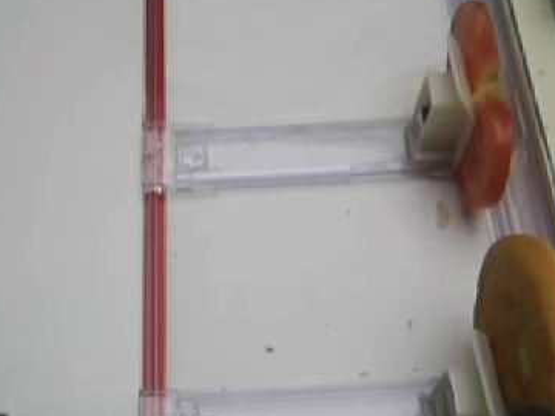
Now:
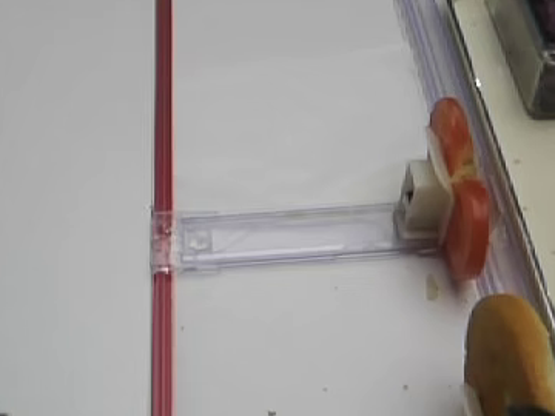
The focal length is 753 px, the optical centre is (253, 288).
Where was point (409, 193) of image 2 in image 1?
[424, 109]
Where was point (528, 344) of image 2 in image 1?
[551, 297]
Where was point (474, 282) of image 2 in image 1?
[488, 211]
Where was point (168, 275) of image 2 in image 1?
[161, 195]
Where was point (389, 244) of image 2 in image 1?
[398, 165]
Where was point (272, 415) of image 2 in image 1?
[269, 350]
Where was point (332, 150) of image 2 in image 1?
[340, 55]
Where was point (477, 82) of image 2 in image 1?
out of view
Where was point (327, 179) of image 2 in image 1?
[334, 89]
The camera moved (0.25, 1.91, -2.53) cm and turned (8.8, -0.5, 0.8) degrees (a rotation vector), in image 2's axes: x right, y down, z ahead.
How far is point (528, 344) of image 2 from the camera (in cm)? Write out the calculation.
In image 1: (551, 297)
Lens distortion: small
Without the rotation = (551, 297) rotated by (-8.8, 0.5, -0.8) degrees = (564, 410)
Shift in y = 410 - 344 = 66 px
Pixels from centre = 410 - 288 = 122 px
Depth = (focal length · move down - pixels from centre · move ahead) / shift = (753 · 1.91 - 122 · (-2.53)) / 66 = (1438.23 - (-308.66)) / 66 = 1746.89 / 66 = 26.5 cm
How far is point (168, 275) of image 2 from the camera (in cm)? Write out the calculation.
In image 1: (161, 195)
Lens distortion: small
Without the rotation = (161, 195) rotated by (-8.8, 0.5, -0.8) degrees = (168, 312)
Shift in y = 312 - 275 = 37 px
Pixels from centre = 312 - 288 = 24 px
Depth = (focal length · move down - pixels from centre · move ahead) / shift = (753 · 1.91 - 24 · (-2.53)) / 37 = (1438.23 - (-60.72)) / 37 = 1498.95 / 37 = 40.5 cm
